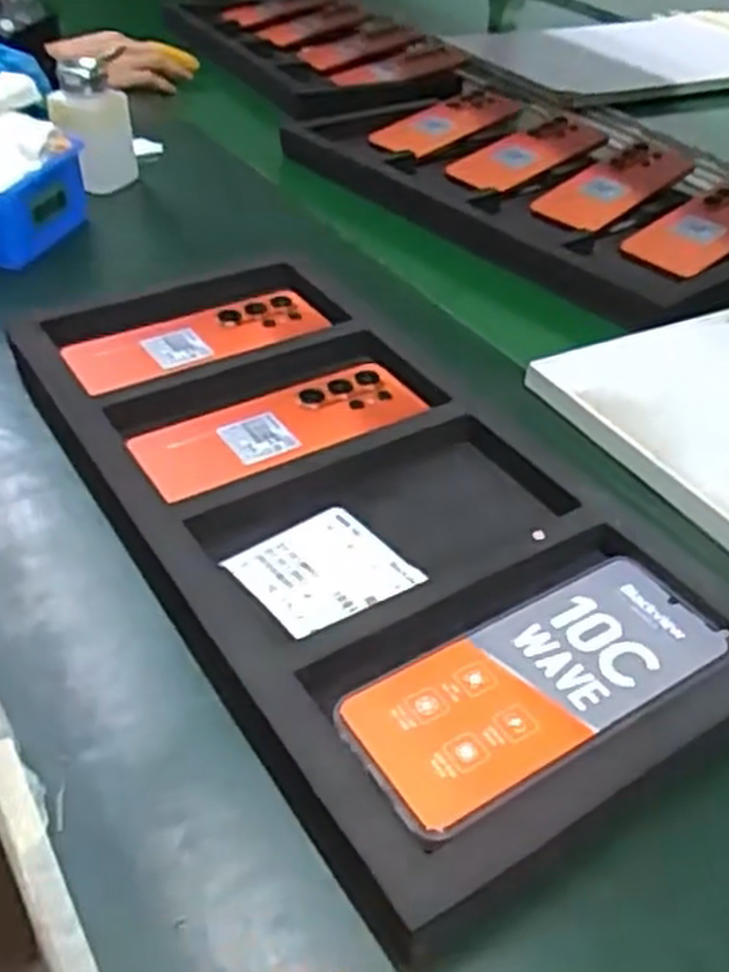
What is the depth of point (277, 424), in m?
0.543
